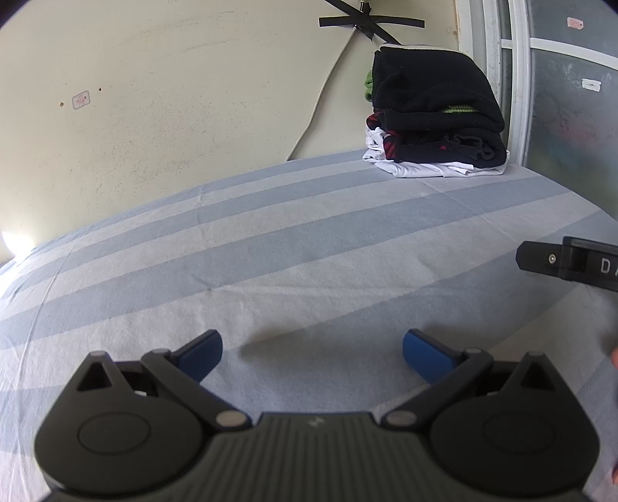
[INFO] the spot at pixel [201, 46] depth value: 325 mm.
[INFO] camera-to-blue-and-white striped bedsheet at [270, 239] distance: 257 mm.
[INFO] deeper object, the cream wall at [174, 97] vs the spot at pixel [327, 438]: The cream wall at [174, 97].
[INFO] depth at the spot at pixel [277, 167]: 446 mm.
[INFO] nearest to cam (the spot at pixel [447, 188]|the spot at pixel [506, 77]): The spot at pixel [447, 188].
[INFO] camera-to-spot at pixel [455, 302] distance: 171 mm.
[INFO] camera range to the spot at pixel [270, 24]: 340 mm.
